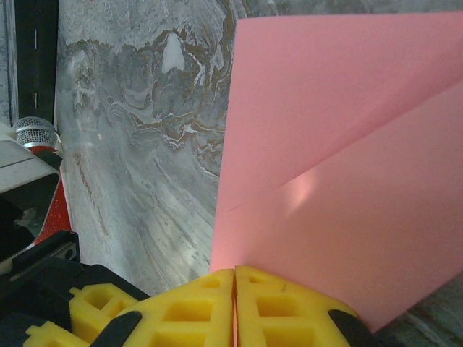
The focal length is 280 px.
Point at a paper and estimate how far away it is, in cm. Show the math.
Pixel: (340, 200)
Endpoints: (336, 16), (336, 298)
Size in the image = 298 - 16 = 282 px
True size ≈ 6.7 cm
Depth = focal length × true size / size in the image = 280 × 6.7 / 282 = 6.7 cm
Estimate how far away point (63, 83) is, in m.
0.333
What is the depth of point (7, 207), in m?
0.100
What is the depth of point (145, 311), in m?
0.064
